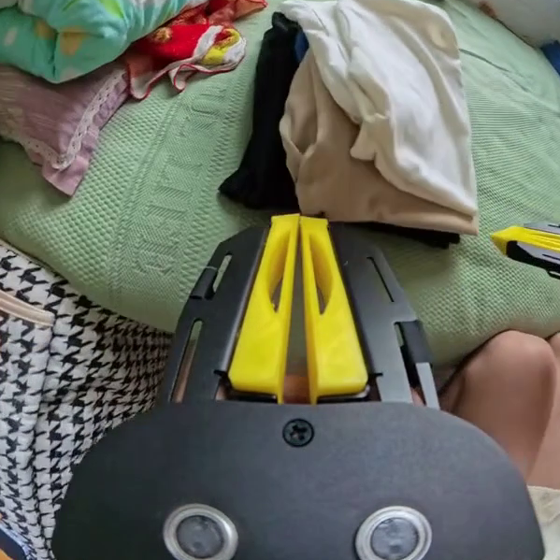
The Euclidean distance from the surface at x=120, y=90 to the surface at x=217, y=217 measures 24.2 cm.
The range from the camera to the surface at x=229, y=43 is 30.8 cm.
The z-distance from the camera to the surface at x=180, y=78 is 29.7 cm.
